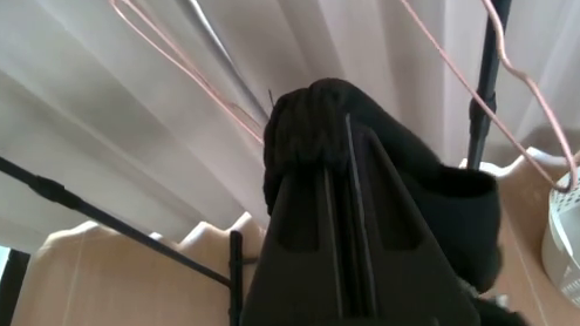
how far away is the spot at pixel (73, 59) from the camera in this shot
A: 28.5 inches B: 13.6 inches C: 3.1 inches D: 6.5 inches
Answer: A
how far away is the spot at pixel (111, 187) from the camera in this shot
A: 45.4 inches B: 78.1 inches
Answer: A
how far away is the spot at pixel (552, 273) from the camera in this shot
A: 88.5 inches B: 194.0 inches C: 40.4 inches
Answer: C
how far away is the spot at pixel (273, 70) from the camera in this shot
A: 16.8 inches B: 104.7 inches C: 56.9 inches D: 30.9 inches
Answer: D
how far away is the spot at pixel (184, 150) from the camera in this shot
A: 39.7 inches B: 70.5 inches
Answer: A
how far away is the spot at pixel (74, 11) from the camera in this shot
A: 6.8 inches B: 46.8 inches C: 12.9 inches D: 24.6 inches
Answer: D
